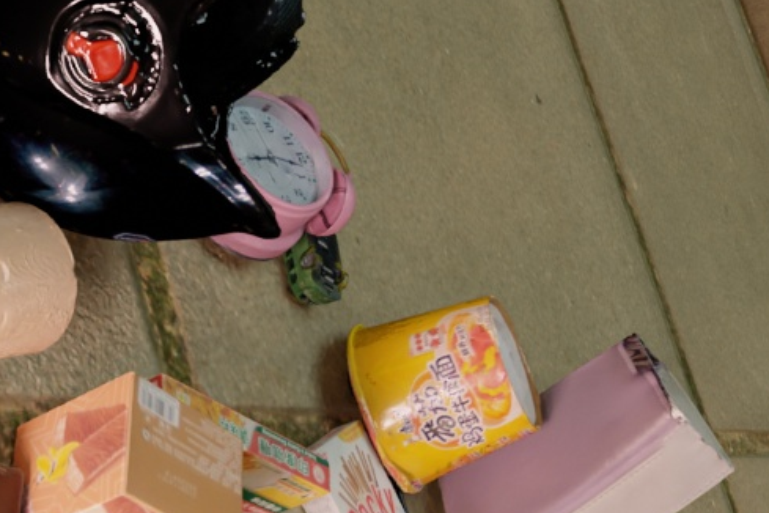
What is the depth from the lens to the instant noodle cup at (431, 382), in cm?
109.2
